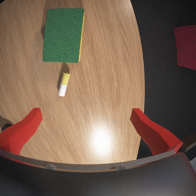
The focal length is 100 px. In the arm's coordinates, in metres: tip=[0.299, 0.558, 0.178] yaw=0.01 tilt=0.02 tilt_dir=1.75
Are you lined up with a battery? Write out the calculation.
Battery: at (63, 83)
Where the gripper would land: (86, 81)
Error right in the picture ≈ -0.046 m
Error up in the picture ≈ -0.001 m
Picture right, in the arm's axes = (cos(yaw), sin(yaw)) = (cos(0.01), sin(0.01)) = (1.000, 0.010)
Picture up, in the arm's axes = (-sin(yaw), cos(yaw)) = (-0.010, 1.000)
Move = error right * picture right + error up * picture up = -0.046 * (1.000, 0.010) + (-0.001) * (-0.010, 1.000) = (-0.046, -0.001) m
New position = tip + move = (0.299, 0.558) + (-0.046, -0.001) = (0.253, 0.557) m
Length of the move = sqrt((-0.046)^2 + (-0.001)^2) = 0.046 m
Lined up (within 0.02 m)? 0.046 >= 0.02, so no
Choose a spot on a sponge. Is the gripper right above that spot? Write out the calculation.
Sponge: at (63, 35)
Where the gripper would land: (86, 81)
Error right in the picture ≈ -0.037 m
Error up in the picture ≈ 0.090 m
Picture right, in the arm's axes = (cos(yaw), sin(yaw)) = (cos(0.01), sin(0.01)) = (1.000, 0.010)
Picture up, in the arm's axes = (-sin(yaw), cos(yaw)) = (-0.010, 1.000)
Move = error right * picture right + error up * picture up = -0.037 * (1.000, 0.010) + 0.090 * (-0.010, 1.000) = (-0.038, 0.090) m
New position = tip + move = (0.299, 0.558) + (-0.038, 0.090) = (0.261, 0.648) m
Length of the move = sqrt((-0.038)^2 + 0.090^2) = 0.098 m
Lined up (within 0.02 m)? 0.098 >= 0.02, so no
